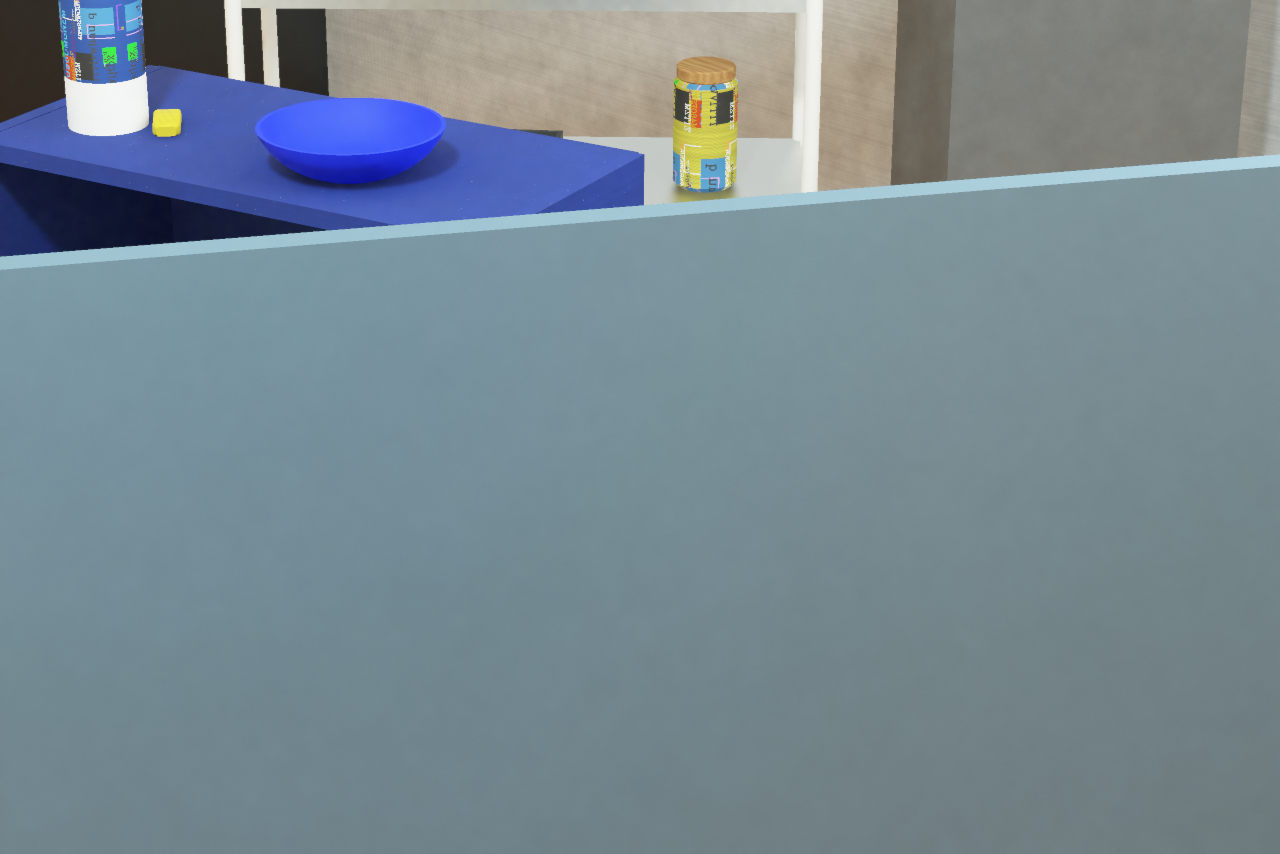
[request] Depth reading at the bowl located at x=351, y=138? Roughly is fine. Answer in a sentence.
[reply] Relative to the camera, the bowl located at x=351, y=138 sits at a depth of 2.1 metres.
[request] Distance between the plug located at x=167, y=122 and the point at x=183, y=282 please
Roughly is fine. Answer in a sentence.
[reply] The actual distance between the plug located at x=167, y=122 and the point at x=183, y=282 is close to 0.6 metres.
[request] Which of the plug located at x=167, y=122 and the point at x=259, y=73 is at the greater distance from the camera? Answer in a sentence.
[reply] Between the plug located at x=167, y=122 and the point at x=259, y=73, the more distant from the lens is the point at x=259, y=73.
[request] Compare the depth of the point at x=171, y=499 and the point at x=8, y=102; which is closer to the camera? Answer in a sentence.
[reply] Out of the point at x=171, y=499 and the point at x=8, y=102, closest to the camera is the point at x=171, y=499.
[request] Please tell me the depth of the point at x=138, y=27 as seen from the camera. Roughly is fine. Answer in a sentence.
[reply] From where the picture was taken, the point at x=138, y=27 is about 2.1 metres away.
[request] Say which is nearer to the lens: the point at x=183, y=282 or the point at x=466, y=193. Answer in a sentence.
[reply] The nearer to the camera, of the point at x=183, y=282 and the point at x=466, y=193, is the point at x=183, y=282.
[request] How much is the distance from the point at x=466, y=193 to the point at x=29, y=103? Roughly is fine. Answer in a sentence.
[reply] The Euclidean distance from the point at x=466, y=193 to the point at x=29, y=103 measures 3.8 metres.
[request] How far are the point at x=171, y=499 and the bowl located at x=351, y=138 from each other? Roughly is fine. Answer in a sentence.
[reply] As the crow flies, the point at x=171, y=499 to the bowl located at x=351, y=138 is 0.6 metres.
